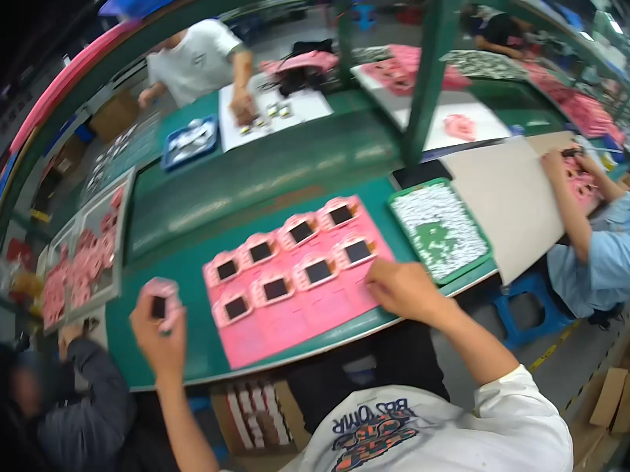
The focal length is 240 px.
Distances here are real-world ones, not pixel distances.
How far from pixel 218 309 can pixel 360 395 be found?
37.0cm

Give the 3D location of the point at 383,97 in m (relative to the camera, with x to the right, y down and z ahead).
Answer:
(0.201, -0.436, 0.645)

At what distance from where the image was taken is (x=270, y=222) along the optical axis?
519mm

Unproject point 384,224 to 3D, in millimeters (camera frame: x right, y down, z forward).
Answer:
(141, -23, 482)

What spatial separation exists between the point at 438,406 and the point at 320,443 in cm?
26.4

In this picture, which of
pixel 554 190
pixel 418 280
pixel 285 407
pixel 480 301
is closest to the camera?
pixel 418 280

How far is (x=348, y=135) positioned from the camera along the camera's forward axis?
65.4 cm

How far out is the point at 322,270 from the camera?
451 mm

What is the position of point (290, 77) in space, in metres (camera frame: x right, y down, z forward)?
(-0.110, -0.598, 0.775)

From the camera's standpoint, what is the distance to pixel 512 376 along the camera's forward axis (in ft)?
0.797

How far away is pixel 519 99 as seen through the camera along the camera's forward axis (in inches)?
30.36

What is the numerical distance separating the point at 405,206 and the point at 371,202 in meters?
0.074

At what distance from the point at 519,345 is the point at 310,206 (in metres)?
1.218

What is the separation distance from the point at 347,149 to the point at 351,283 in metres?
0.394

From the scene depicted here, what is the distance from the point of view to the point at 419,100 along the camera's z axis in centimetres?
38.0

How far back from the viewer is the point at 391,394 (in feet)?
1.457

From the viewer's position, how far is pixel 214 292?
46.1cm

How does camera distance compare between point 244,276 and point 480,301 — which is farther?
point 480,301

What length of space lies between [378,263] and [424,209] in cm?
19.7

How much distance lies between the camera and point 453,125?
1.726ft

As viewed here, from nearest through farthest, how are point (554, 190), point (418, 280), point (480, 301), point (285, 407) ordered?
point (418, 280) < point (554, 190) < point (285, 407) < point (480, 301)

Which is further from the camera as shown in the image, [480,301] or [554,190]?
[480,301]

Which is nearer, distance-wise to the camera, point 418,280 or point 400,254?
point 418,280
